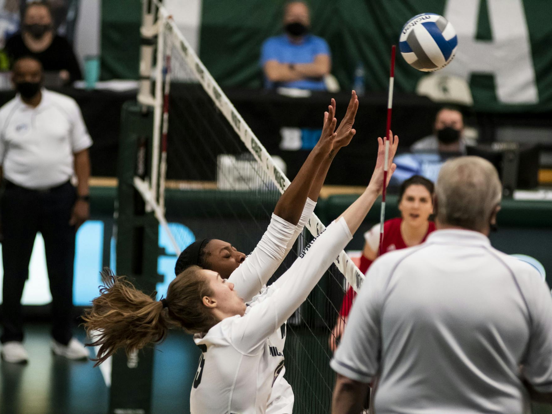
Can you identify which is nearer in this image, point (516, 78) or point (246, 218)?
point (246, 218)

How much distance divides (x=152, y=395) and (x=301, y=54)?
409 inches

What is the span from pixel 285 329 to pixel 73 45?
18493mm

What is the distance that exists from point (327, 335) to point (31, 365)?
411 centimetres

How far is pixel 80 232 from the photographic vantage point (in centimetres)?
1503

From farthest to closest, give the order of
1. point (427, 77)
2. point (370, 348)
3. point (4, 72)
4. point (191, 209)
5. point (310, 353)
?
point (427, 77)
point (4, 72)
point (191, 209)
point (310, 353)
point (370, 348)

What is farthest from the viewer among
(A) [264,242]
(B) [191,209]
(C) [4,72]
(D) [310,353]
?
(C) [4,72]

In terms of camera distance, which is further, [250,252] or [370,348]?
[250,252]

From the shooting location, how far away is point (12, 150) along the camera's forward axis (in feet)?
44.5

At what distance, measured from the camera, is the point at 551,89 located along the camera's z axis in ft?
85.0

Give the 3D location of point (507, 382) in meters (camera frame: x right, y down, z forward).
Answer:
(0.59, 0.45, 4.20)

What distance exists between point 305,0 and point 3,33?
4545 mm

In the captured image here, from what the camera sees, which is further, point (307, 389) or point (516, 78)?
point (516, 78)

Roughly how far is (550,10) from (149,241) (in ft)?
53.0

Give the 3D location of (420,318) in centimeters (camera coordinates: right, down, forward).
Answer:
(36, 28, 414)

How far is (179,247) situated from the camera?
12.8 m

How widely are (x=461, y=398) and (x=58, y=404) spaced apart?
7.72 metres

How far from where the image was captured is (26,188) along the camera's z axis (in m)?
13.5

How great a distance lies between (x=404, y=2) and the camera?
25.4m

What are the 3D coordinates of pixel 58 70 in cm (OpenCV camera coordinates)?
(-269, -168, 2034)

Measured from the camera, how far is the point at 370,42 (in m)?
25.3

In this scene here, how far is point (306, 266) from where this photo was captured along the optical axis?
17.4ft

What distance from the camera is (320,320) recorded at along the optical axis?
481 inches
